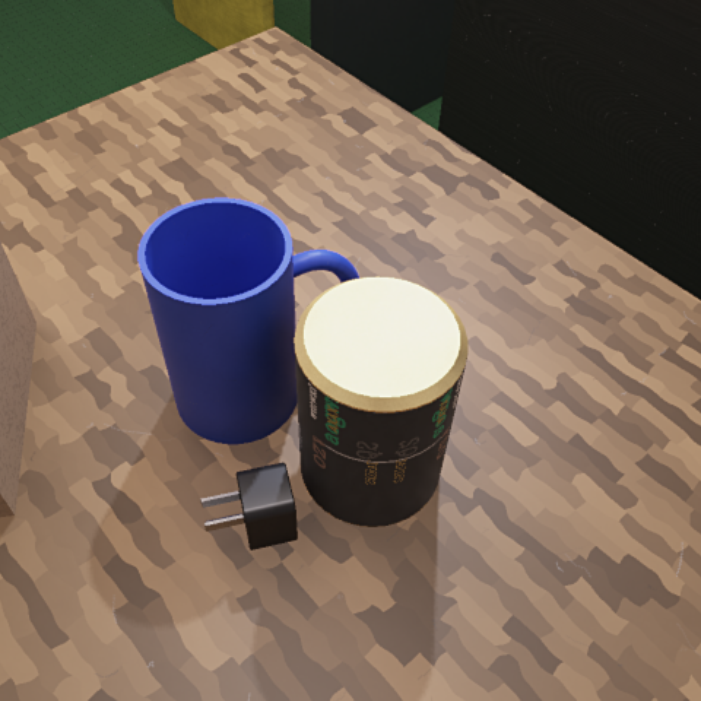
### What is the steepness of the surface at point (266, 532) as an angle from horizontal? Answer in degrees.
roughly 90 deg

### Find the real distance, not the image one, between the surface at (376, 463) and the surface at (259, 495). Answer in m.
roughly 0.06 m

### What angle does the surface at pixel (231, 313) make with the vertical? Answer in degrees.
roughly 0 deg

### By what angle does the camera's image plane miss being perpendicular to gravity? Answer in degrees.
roughly 39 deg

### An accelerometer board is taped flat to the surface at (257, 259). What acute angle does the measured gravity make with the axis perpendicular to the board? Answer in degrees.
roughly 90 deg

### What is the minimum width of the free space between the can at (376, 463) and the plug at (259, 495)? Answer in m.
roughly 0.01 m

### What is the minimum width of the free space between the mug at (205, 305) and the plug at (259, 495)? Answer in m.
roughly 0.04 m

